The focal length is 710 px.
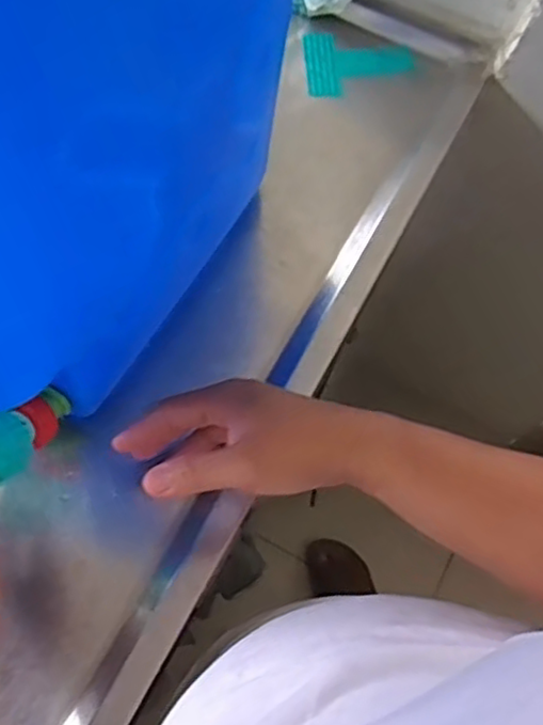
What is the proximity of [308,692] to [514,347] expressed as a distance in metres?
0.74

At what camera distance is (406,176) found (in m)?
0.61

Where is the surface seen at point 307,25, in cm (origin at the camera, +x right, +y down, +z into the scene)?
(3.0, -30.9, 68.3)

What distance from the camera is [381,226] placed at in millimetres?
583

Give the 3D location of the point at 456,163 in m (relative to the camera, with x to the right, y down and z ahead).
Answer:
(0.187, -0.203, 0.774)

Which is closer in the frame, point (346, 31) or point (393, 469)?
point (393, 469)

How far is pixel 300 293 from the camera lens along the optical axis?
573 millimetres

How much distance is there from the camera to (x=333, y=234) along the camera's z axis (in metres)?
0.61

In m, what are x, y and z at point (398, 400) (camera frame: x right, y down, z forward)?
(0.191, 0.062, 1.123)

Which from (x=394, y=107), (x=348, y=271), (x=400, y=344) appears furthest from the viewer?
(x=400, y=344)

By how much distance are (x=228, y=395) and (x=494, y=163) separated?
46.8 centimetres

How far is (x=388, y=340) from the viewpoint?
3.454 ft

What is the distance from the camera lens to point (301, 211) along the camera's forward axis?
0.61 meters

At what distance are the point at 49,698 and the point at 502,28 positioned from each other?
0.65 metres

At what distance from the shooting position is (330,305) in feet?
1.83

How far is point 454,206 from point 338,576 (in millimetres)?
771

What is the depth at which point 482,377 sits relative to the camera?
103.6 cm

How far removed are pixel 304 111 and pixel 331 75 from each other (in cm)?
4.6

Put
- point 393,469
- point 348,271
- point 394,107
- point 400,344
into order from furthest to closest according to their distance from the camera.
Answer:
1. point 400,344
2. point 394,107
3. point 348,271
4. point 393,469

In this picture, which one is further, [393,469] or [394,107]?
[394,107]

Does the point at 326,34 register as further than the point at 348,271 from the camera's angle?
Yes

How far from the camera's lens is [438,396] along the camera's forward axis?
1092 mm

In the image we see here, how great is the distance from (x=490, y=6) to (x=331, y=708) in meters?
0.59
